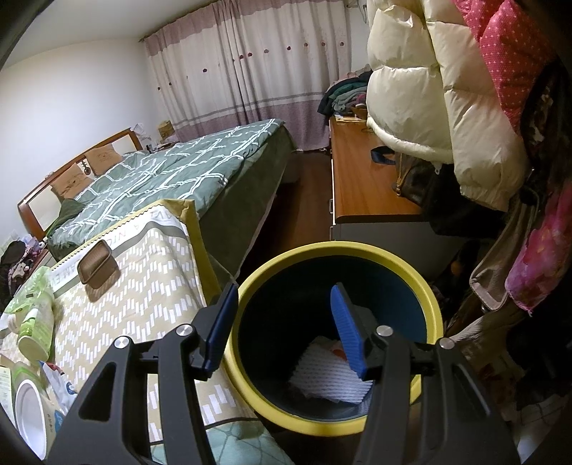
Based on this photo, what's the distance between the bin at pixel 425,300 and the spot at pixel 124,252? (in cm) Roughly is fine.
41 centimetres
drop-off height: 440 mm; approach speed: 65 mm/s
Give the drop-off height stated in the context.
440 mm
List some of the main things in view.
A bed, curtains, a table with a patterned cloth, a round yellow-rimmed container, a wooden-topped cabinet, hanging clothes and black gripper fingers.
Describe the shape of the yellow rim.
The yellow rim is round, like a ring.
quick q: the spot at pixel 320,58 under 310 centimetres from the cam? Yes or no?
yes
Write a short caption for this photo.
Gripper view of a cluttered bedroom
What's nearer the camera in this picture, the bin at pixel 425,300 or the spot at pixel 127,157?
the bin at pixel 425,300
